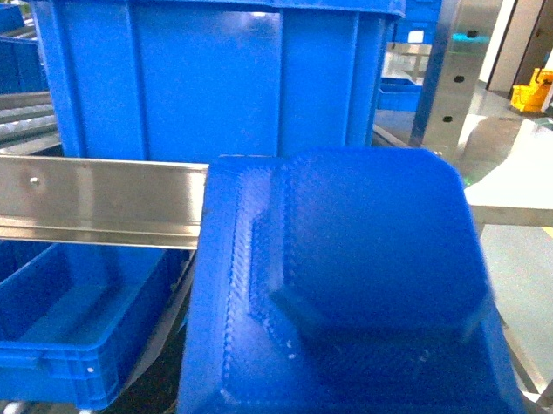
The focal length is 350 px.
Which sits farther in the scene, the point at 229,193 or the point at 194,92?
the point at 194,92

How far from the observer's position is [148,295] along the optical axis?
0.850 m

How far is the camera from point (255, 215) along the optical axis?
7.3 cm

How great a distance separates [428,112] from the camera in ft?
1.494

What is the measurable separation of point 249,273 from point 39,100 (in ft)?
3.989

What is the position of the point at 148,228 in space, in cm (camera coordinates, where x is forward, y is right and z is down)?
(38.4, -13.8, 2.4)

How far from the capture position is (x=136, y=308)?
0.782 meters

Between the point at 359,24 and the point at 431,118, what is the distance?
0.661 feet

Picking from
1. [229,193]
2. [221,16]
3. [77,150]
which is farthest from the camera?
[77,150]

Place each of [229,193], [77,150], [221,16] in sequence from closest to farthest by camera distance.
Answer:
1. [229,193]
2. [221,16]
3. [77,150]

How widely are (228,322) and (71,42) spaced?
1.161ft

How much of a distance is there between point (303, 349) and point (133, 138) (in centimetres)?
34.1

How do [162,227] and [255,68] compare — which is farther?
[162,227]

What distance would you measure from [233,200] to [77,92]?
337 millimetres

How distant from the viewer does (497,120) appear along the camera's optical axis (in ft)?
3.518

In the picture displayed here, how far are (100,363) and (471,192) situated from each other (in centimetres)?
75.3

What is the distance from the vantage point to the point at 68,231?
0.388m

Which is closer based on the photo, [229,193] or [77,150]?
[229,193]

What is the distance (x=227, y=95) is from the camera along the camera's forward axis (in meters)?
0.331

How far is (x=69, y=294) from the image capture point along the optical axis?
39.14 inches

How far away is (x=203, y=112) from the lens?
339 mm

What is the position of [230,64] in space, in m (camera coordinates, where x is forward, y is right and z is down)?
(0.320, -0.041, -0.128)

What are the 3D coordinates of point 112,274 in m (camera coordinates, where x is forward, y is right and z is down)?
(1.027, -0.474, 0.196)
